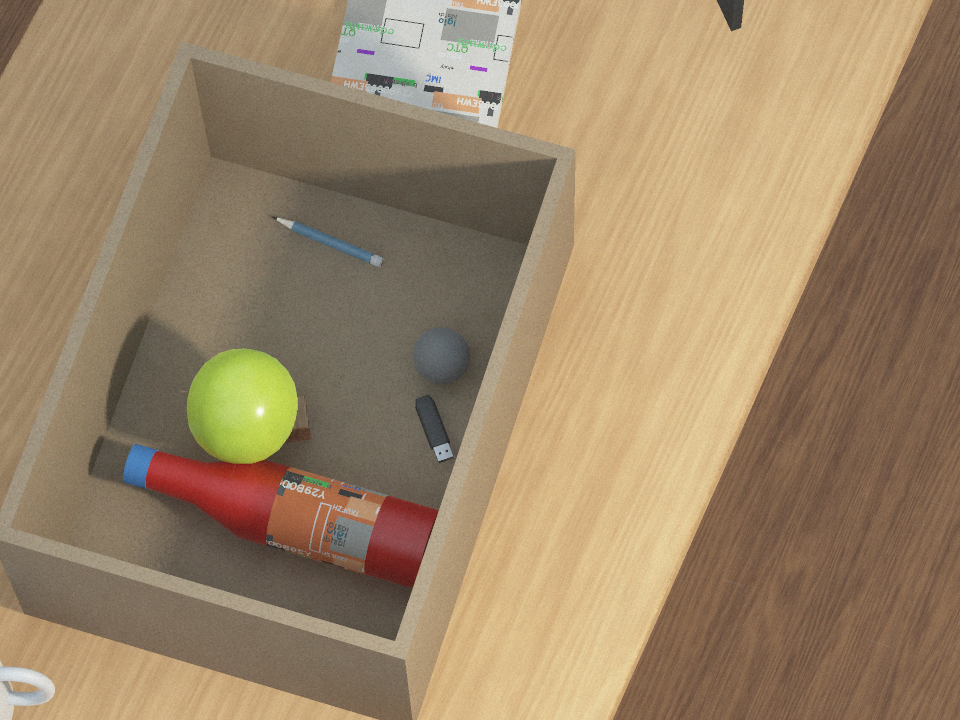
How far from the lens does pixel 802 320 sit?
3.607 meters

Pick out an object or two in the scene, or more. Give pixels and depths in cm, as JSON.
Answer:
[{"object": "bottle", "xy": [296, 511], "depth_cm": 251.4}, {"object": "ball", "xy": [441, 355], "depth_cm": 257.8}]

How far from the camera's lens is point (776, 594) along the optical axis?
137.59 inches

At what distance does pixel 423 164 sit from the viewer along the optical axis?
8.461ft

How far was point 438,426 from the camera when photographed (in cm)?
259.3

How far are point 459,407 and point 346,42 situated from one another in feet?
1.038

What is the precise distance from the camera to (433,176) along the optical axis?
2593 millimetres

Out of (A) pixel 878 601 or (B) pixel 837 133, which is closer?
(B) pixel 837 133

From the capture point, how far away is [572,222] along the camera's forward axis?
2.606 metres

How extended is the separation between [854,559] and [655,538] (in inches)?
38.37

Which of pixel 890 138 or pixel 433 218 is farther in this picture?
pixel 890 138

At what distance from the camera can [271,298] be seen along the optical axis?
104.02 inches

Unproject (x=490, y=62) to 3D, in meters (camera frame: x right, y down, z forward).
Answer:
(0.008, -0.231, 2.707)

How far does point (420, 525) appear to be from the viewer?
2508 mm

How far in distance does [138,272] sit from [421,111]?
0.243 meters

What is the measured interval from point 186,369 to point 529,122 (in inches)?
13.03

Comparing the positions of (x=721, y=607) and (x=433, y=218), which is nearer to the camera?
(x=433, y=218)

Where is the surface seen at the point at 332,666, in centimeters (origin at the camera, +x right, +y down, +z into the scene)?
(-10.3, 21.4, 242.8)
